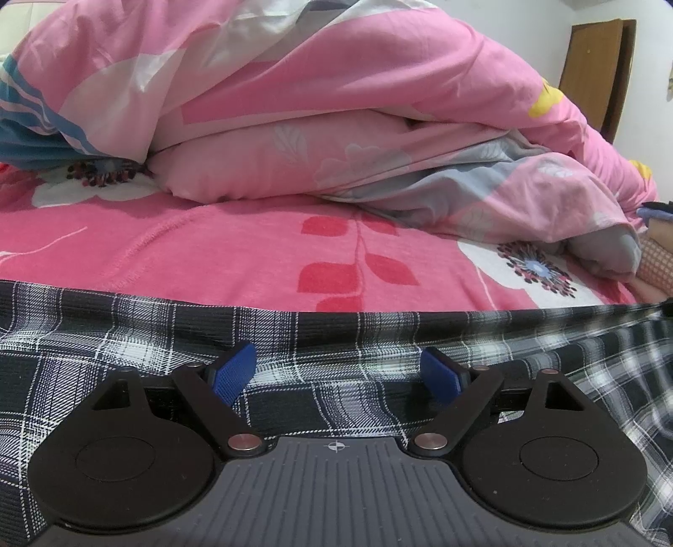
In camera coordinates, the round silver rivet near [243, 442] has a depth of 63 millimeters.
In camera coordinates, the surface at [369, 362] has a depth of 158 millimeters.
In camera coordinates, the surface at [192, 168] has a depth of 276 millimeters.
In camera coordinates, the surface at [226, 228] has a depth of 263 millimeters.
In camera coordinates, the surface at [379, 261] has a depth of 282 millimeters.
